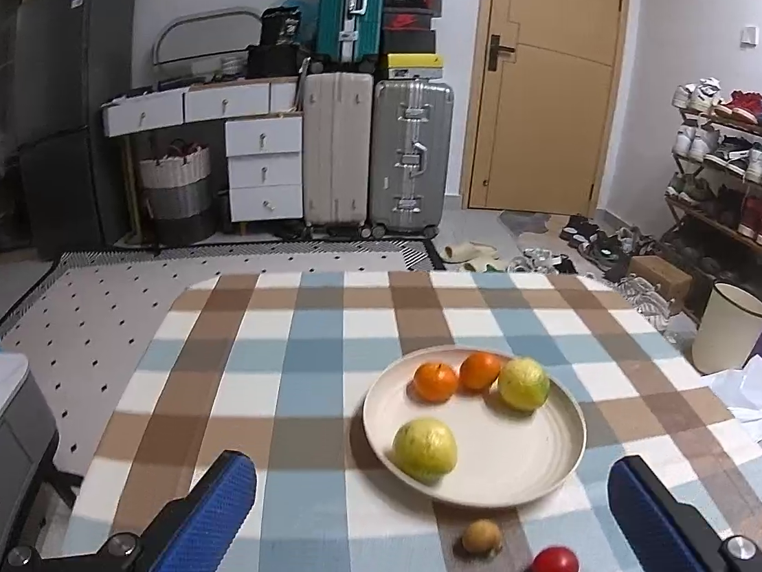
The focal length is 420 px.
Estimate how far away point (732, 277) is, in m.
1.361
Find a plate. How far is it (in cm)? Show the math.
Position in the image: (512, 458)
Opposite edges: (368, 390), (574, 469)
Span in pixels = sqrt((574 - 368)**2 + (469 - 390)**2) = 221 px
True span ~ 19.7 cm
Depth = focal length * true span / span in pixels = 420 * 19.7 / 221 = 37.4 cm
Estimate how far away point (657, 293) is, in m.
1.428
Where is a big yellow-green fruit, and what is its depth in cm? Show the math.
Position in the image: (425, 449)
Opposite edges: (394, 461), (453, 438)
Span in pixels = sqrt((453 - 394)**2 + (461 - 438)**2) = 63 px
True span ~ 5.0 cm
Depth = focal length * true span / span in pixels = 420 * 5.0 / 63 = 33.3 cm
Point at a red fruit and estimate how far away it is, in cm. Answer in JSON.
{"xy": [554, 567], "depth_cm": 25.2}
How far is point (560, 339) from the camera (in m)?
0.540
